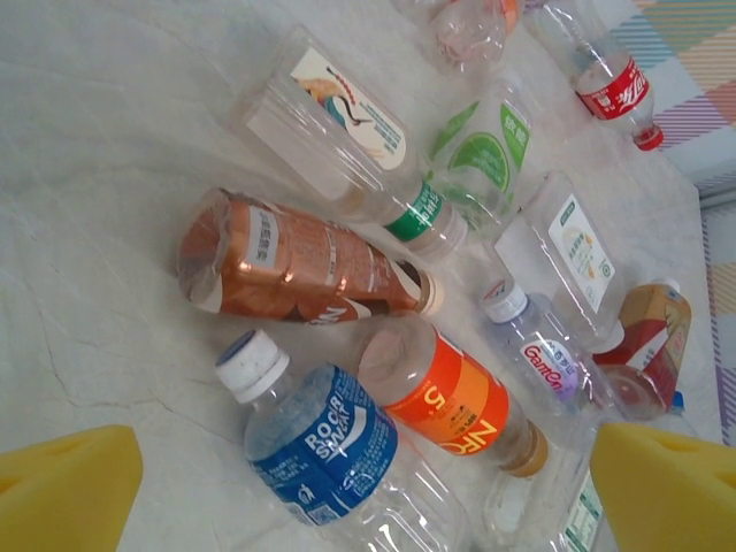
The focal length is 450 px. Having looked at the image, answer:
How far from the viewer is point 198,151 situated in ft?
0.823

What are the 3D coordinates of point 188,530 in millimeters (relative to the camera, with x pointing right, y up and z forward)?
(-83, -121, 214)

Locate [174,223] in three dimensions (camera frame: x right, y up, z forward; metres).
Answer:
(-0.098, 0.028, 0.236)

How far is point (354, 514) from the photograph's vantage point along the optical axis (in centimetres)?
21.1

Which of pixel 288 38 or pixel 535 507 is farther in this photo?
pixel 535 507

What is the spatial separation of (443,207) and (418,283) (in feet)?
0.170

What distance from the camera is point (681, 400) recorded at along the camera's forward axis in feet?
1.383

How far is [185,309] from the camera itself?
23.2cm

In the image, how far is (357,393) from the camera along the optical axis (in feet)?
0.741

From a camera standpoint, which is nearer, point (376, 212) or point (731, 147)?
point (376, 212)

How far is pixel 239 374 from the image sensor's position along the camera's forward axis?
201 millimetres

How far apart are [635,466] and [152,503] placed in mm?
206

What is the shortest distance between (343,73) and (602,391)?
31.5 cm

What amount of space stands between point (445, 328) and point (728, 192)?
2.335 ft

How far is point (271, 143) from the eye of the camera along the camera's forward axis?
0.271m

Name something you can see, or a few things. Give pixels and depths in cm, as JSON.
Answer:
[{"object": "blue-labelled bottle", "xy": [322, 443], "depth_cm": 19.7}, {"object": "copper-labelled bottle", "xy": [300, 259], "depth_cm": 20.7}]

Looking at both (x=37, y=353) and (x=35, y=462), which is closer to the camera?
(x=35, y=462)

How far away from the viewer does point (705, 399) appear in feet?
1.998
